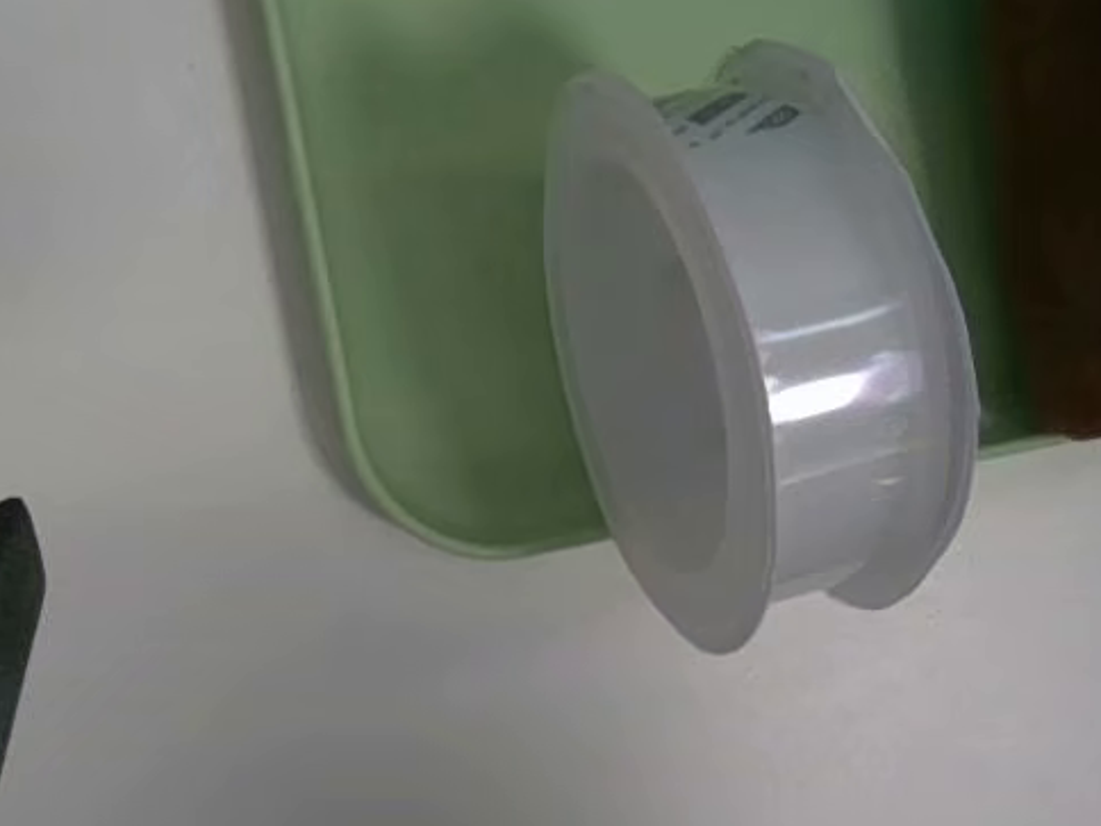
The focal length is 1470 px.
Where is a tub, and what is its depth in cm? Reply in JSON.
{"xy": [756, 374], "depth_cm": 22.6}
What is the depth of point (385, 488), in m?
0.317
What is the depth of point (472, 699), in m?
0.335
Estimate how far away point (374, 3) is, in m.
0.306
